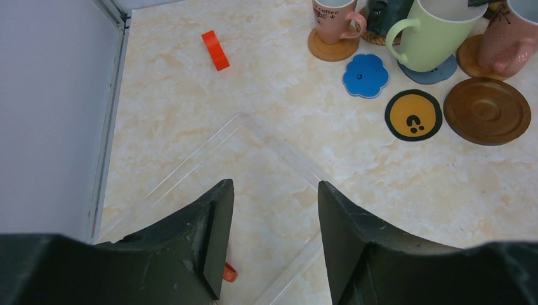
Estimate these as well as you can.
The pale green cup: left or right of the hand? -> right
How much approach distance remains between the fingertips and the blue coaster at 365,79? Give it in inches. A rough figure will do. -> 12 in
Looking at this photo, what's the depth of the pale green cup? Give it in inches. A rough figure will do. -> 13 in
Is the blue coaster at 365,79 rightward of where the gripper currently is? True or false? -> true
